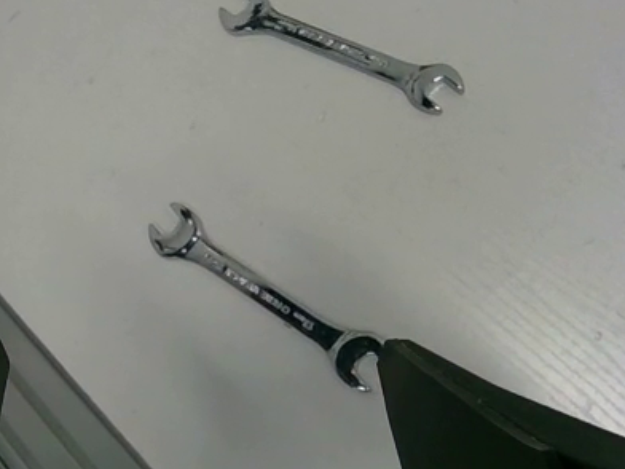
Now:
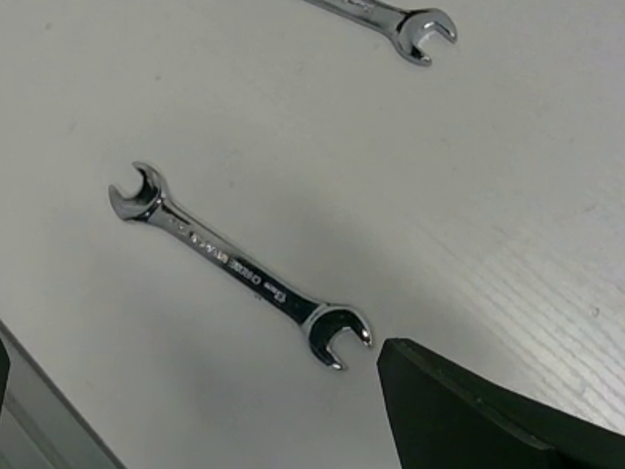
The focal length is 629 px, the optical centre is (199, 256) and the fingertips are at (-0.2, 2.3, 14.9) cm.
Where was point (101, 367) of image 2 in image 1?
[142, 393]
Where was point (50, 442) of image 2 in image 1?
[94, 464]
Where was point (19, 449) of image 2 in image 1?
out of view
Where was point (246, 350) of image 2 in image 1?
[277, 374]
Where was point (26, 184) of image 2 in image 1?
[70, 223]
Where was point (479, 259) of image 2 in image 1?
[489, 289]
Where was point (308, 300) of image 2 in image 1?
[334, 328]
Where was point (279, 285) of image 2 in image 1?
[307, 314]
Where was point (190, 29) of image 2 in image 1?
[221, 83]
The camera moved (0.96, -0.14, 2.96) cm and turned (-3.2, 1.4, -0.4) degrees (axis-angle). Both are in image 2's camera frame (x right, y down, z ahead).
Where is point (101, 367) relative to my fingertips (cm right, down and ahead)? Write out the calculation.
Same point in image 1: (142, 393)
Lens distortion: small
Corrected for the turn = (142, 393) rotated by (3.2, -1.4, 0.4) degrees = (126, 356)
Parallax in x = 126 - 101 = 25 px
Pixels from centre = 126 - 199 = -73 px
Depth = (focal length × move right - pixels from centre × move ahead) / parallax = (629 × 0.96 - (-73) × 2.96) / 25 = (603.84 - (-216.08)) / 25 = 819.92 / 25 = 32.8 cm
Right of the camera = (x - centre x) × depth / focal length = (101 - 199) × 32.8 / 629 = -5.1 cm
Down from the camera = (y - centre y) × depth / focal length = (367 - 256) × 32.8 / 629 = 5.8 cm
Offset = (right, down, depth) - fingertips = (-5.1, 5.8, 32.8) - (-0.2, 2.3, 14.9) = (-4.9, 3.5, 17.9) cm
Between the fingers? no
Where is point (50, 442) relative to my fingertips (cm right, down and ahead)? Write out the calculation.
Same point in image 1: (94, 464)
Lens distortion: small
Corrected for the turn = (94, 464) rotated by (3.2, -1.4, 0.4) degrees = (79, 426)
Parallax in x = 79 - 50 = 29 px
Pixels from centre = 79 - 199 = -120 px
Depth = (focal length × move right - pixels from centre × move ahead) / parallax = (629 × 0.96 - (-120) × 2.96) / 29 = (603.84 - (-355.2)) / 29 = 959.04 / 29 = 33.1 cm
Right of the camera = (x - centre x) × depth / focal length = (50 - 199) × 33.1 / 629 = -7.8 cm
Down from the camera = (y - centre y) × depth / focal length = (442 - 256) × 33.1 / 629 = 9.8 cm
Offset = (right, down, depth) - fingertips = (-7.8, 9.8, 33.1) - (-0.2, 2.3, 14.9) = (-7.6, 7.5, 18.2) cm
Between the fingers? no
